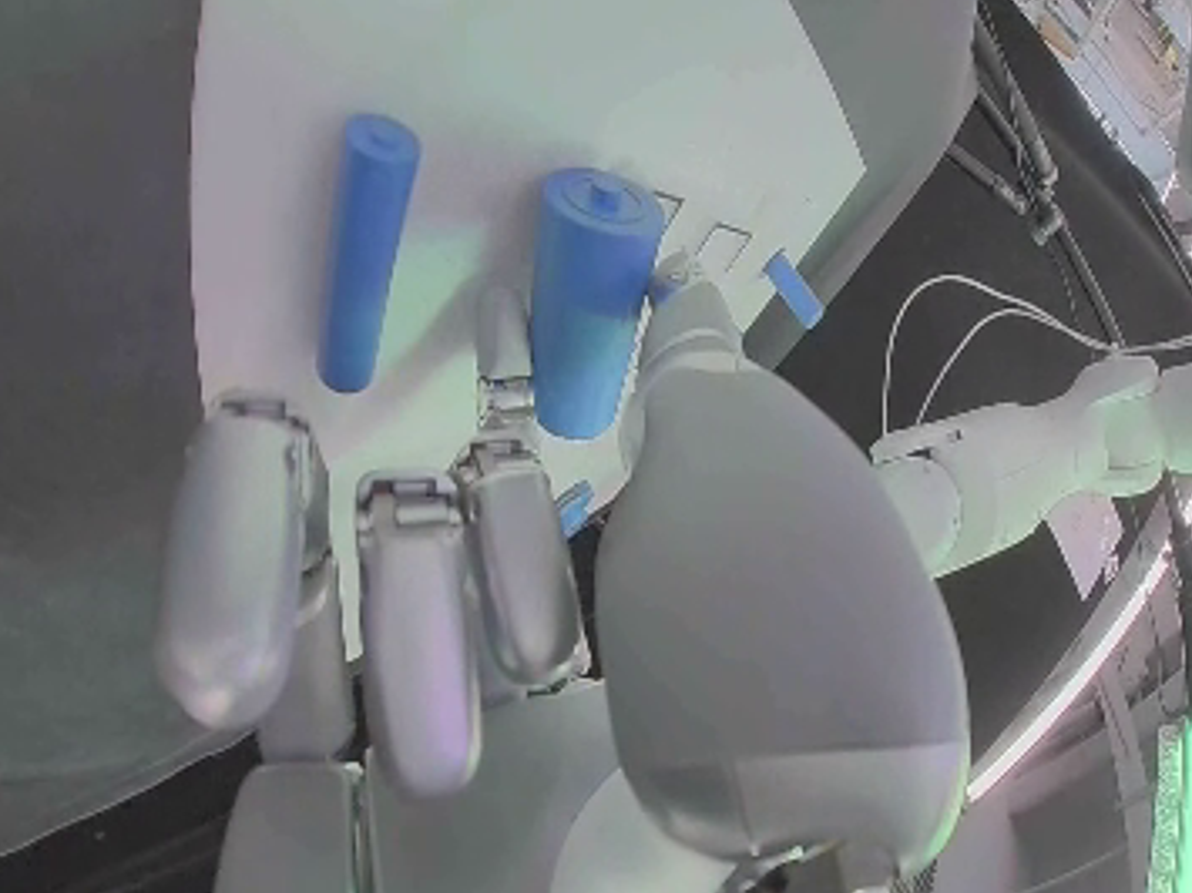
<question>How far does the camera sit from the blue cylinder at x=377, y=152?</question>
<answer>Approximately 6.5 cm.</answer>
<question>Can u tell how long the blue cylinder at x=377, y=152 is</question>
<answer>Approximately 4.8 cm.</answer>
